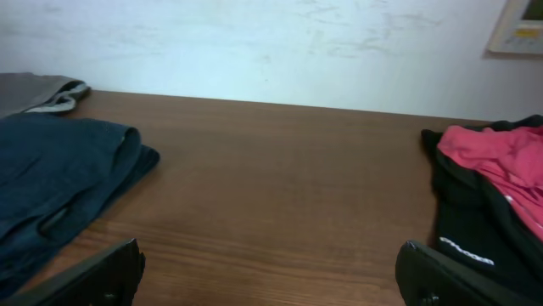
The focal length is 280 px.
Tell me the distance between the camera and the spot at pixel (153, 62).
Answer:
60.4cm
I want to know how far the pale wall seen at (255, 42) is from the camera.
Answer:
55.7cm
How far away from the viewer does the spot at pixel (167, 279) sit?
Answer:
26.3cm
How far away does the spot at pixel (384, 284) sit from the point where this was shot?
Answer:
26.5cm
